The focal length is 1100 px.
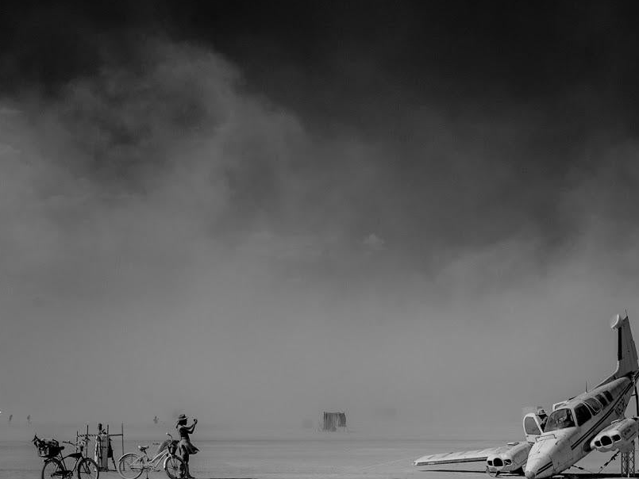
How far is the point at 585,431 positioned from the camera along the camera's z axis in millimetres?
35775

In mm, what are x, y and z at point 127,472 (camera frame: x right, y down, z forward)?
(-6563, 8012, 38243)

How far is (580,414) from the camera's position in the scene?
117ft

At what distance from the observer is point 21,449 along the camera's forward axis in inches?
2713

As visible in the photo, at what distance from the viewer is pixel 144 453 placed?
37.8 meters

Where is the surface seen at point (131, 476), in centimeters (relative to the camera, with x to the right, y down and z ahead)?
(-676, 857, 4023)

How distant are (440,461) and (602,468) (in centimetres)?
585

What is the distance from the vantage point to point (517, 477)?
3765 centimetres

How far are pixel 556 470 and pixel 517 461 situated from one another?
4.21 meters

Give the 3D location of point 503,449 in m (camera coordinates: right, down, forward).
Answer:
(6.66, 7.61, 39.26)

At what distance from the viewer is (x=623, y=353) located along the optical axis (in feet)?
138

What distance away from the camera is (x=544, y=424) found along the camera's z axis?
119ft

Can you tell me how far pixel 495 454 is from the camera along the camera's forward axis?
126 feet

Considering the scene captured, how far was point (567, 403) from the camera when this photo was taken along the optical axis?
35.8m
